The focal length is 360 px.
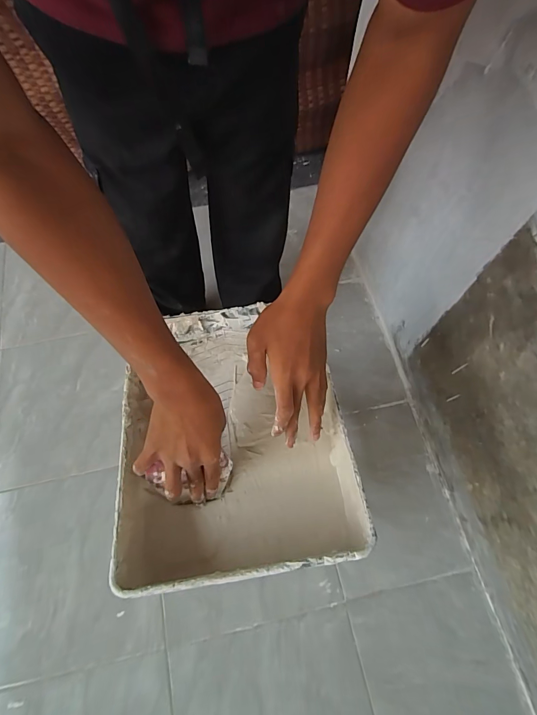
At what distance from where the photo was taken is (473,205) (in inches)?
23.70

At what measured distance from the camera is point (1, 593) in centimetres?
81.3

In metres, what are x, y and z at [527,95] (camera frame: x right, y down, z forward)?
(0.332, -0.338, 0.457)

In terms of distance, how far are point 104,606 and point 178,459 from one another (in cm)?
65.5

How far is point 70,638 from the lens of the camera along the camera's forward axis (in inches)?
30.53

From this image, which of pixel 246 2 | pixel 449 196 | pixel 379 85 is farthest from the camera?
pixel 449 196

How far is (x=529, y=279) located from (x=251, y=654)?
88.1 centimetres

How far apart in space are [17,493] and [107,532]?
0.253 metres

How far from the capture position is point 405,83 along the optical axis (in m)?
0.276

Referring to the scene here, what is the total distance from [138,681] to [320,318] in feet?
2.823

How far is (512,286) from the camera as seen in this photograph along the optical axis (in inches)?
22.10

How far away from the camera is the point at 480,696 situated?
2.497ft

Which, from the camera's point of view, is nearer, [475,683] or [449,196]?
[449,196]

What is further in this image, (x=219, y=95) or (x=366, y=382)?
(x=366, y=382)

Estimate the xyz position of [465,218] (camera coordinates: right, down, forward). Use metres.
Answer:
(0.344, -0.244, 0.626)

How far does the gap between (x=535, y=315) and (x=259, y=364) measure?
1.401 feet

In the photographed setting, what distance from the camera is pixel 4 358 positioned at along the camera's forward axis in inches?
39.71

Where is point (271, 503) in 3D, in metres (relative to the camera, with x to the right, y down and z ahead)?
(0.004, 0.180, 0.449)

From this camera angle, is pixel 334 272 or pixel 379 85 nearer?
pixel 379 85

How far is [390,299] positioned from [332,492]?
0.647m

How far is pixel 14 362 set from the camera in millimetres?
1004

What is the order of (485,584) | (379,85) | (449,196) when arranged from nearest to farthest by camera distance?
1. (379,85)
2. (449,196)
3. (485,584)

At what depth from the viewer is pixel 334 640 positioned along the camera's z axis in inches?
31.08
